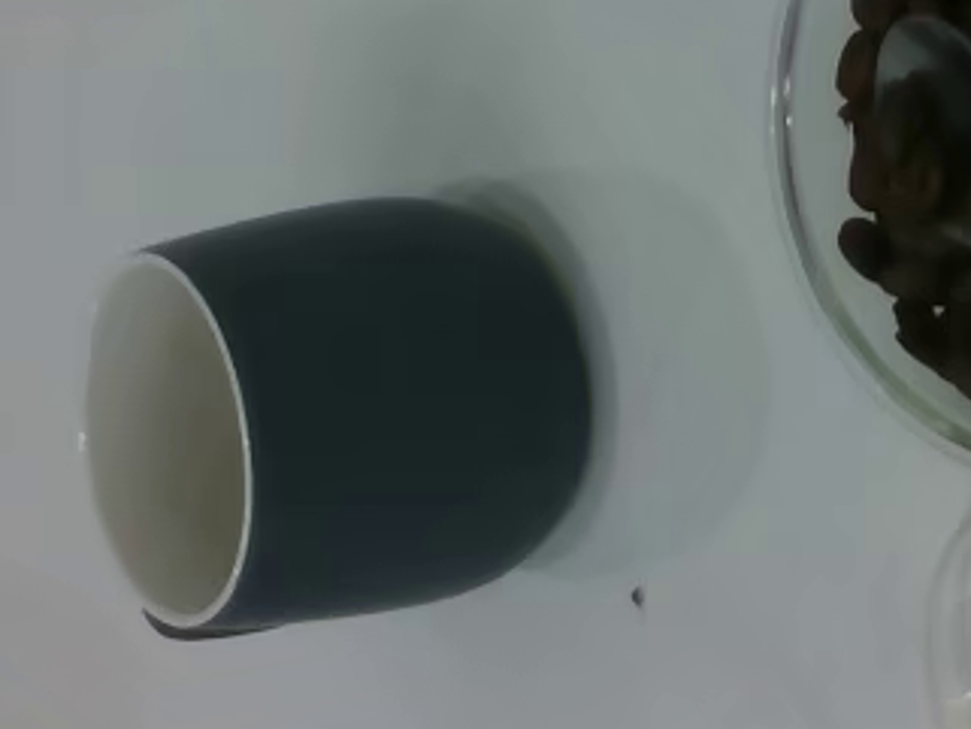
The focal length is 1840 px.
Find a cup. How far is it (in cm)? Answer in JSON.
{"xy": [337, 397], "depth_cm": 36.2}
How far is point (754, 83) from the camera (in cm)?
35.9
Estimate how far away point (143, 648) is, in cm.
59.4
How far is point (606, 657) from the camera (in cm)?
41.4
